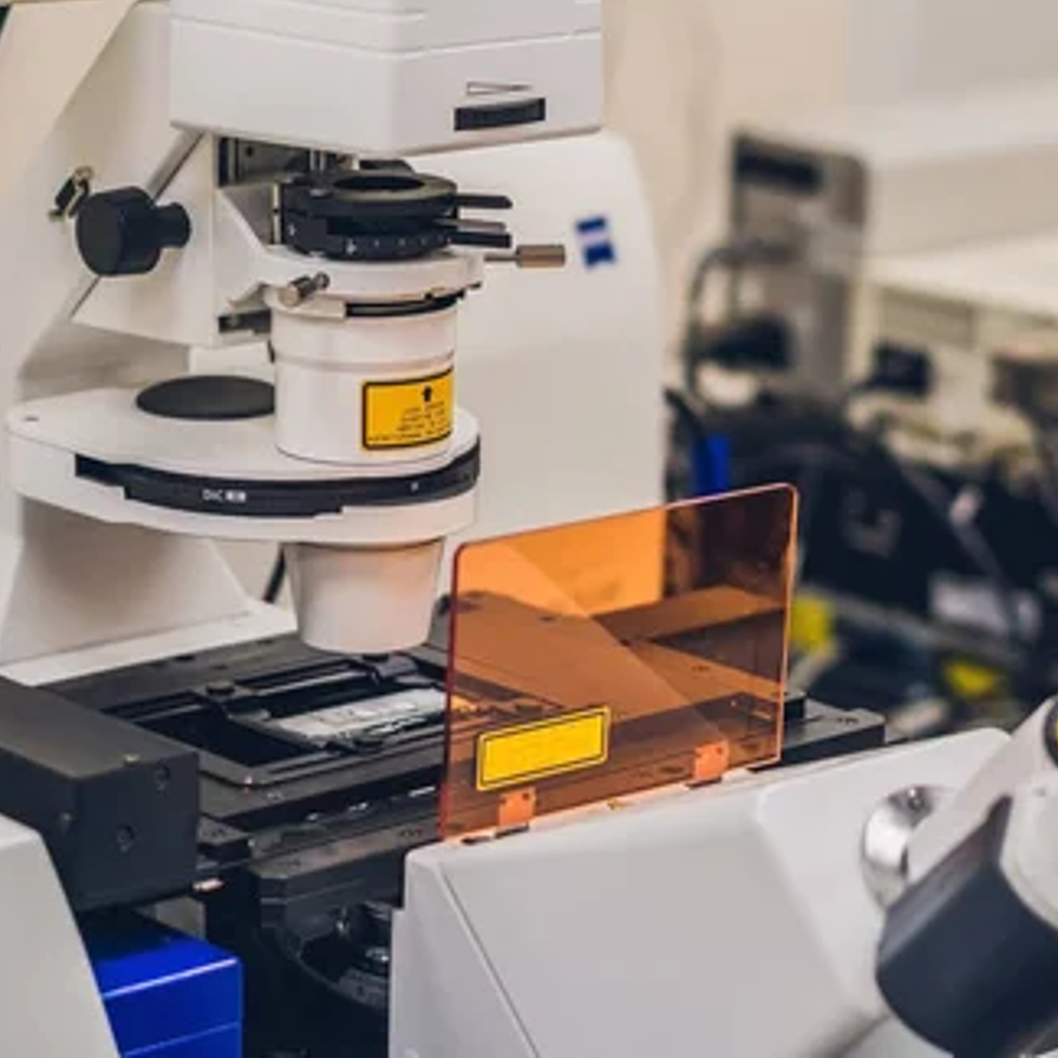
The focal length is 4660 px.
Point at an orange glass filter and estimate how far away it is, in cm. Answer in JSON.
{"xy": [615, 657], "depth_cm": 181.6}
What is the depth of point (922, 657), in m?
2.774
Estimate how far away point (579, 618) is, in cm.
180.3
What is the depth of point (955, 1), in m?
3.307
